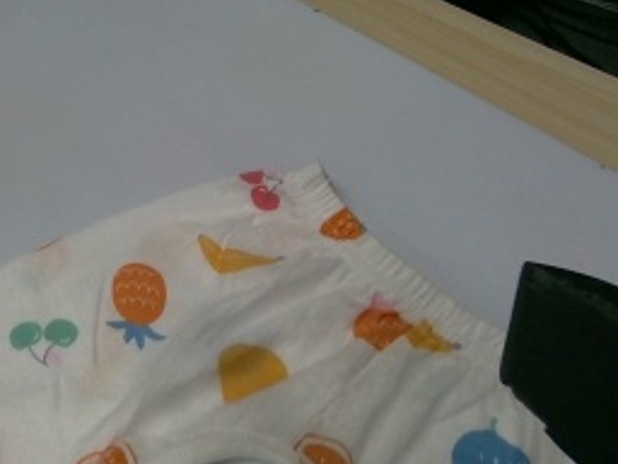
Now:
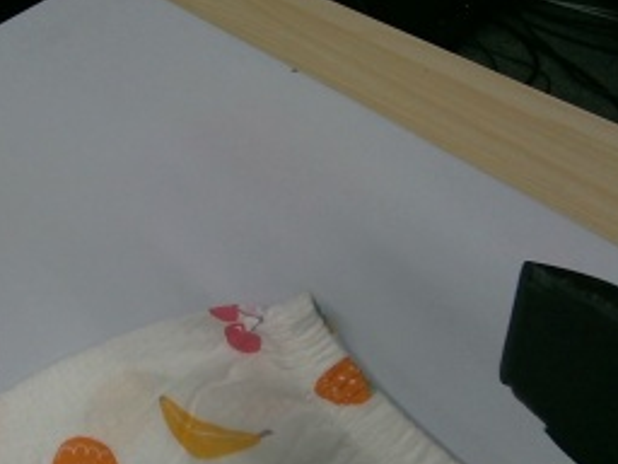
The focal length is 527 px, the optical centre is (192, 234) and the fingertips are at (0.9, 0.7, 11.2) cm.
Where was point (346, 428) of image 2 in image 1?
[342, 255]
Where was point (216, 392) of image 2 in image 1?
[242, 232]
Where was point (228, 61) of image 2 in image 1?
[258, 1]
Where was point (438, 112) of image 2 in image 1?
[438, 51]
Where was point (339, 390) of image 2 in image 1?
[338, 230]
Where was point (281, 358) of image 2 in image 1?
[294, 210]
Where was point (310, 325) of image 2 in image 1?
[318, 184]
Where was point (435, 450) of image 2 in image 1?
[407, 268]
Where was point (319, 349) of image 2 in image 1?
[325, 202]
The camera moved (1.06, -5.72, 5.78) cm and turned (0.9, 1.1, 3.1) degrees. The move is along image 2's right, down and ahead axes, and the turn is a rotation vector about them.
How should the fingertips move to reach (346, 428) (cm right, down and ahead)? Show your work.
In image 1: (342, 255)
Lens distortion: small
Corrected for the turn = (342, 255) rotated by (-0.9, -1.1, -3.1) degrees = (332, 255)
Parallax in y = 255 − 428 = -173 px
Pixels from centre = 255 − 234 = 21 px
Depth = (focal length × move down − pixels from centre × move ahead) ÷ parallax = (527 × (-5.72) − 21 × 5.78) ÷ (-173) = (-3014.44 − 121.38) ÷ (-173) = -3135.82 ÷ (-173) = 18.1 cm
Right of the camera = (x − centre x) × depth ÷ focal length = (346 − 192) × 18.1 ÷ 527 = 5.3 cm
Down from the camera = (y − centre y) × depth ÷ focal length = (428 − 234) × 18.1 ÷ 527 = 6.7 cm
Offset = (right, down, depth) − fingertips = (5.3, 6.7, 18.1) − (0.9, 0.7, 11.2) = (4.4, 6.0, 6.9) cm
If I closed now, would that point be between the fingertips? no
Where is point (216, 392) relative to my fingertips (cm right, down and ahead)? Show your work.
In image 1: (242, 232)
Lens distortion: small
Corrected for the turn = (242, 232) rotated by (-0.9, -1.1, -3.1) degrees = (232, 238)
Parallax in y = 238 − 392 = -154 px
Pixels from centre = 238 − 234 = 4 px
Depth = (focal length × move down − pixels from centre × move ahead) ÷ parallax = (527 × (-5.72) − 4 × 5.78) ÷ (-154) = (-3014.44 − 23.12) ÷ (-154) = -3037.56 ÷ (-154) = 19.7 cm
Right of the camera = (x − centre x) × depth ÷ focal length = (216 − 192) × 19.7 ÷ 527 = 0.9 cm
Down from the camera = (y − centre y) × depth ÷ focal length = (392 − 234) × 19.7 ÷ 527 = 5.9 cm
Offset = (right, down, depth) − fingertips = (0.9, 5.9, 19.7) − (0.9, 0.7, 11.2) = (0.0, 5.2, 8.5) cm
If I closed now, would that point be between the fingertips? no
